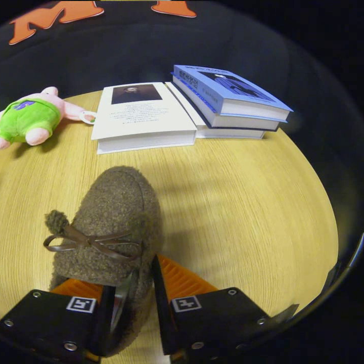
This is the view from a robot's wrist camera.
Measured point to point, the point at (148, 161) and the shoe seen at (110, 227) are 15.6cm apart.
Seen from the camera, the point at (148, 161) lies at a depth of 24.6cm.
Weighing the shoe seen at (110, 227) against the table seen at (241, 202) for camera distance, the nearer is the shoe.
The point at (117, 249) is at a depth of 10.1cm.
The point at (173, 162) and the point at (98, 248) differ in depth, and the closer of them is the point at (98, 248).
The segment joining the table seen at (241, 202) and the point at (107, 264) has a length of 19.0cm.
